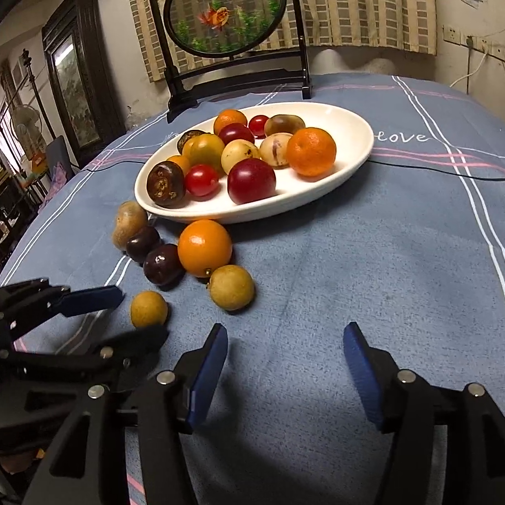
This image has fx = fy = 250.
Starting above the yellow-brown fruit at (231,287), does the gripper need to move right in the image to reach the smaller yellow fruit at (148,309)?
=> no
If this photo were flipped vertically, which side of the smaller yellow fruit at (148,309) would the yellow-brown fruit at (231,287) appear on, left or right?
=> right
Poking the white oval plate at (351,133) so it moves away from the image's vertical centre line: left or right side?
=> left
